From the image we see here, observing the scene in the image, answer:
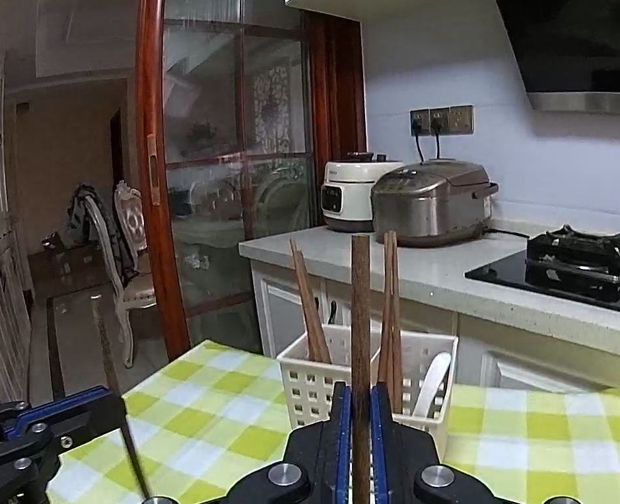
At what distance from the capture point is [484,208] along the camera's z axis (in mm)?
1035

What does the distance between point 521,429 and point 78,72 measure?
5.173 meters

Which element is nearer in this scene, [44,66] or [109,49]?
[44,66]

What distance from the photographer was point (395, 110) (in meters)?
1.445

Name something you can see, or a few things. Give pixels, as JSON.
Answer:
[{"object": "brown chopstick", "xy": [360, 454]}]

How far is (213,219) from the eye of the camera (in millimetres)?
1403

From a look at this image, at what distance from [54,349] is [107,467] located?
113.92 inches

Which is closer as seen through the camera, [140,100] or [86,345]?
[140,100]

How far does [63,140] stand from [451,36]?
5.033m

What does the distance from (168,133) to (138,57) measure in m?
0.281

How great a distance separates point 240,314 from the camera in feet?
5.004

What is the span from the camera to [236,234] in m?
1.471

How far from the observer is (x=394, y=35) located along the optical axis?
1.367 meters

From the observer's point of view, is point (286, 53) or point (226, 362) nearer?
point (226, 362)

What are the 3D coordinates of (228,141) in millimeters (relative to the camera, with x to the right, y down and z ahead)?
(-295, -396, 1400)

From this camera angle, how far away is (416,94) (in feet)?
4.438

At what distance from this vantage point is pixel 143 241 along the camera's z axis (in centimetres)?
321.7

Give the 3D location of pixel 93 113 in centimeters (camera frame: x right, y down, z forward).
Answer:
(-293.0, -190.4, 471.2)
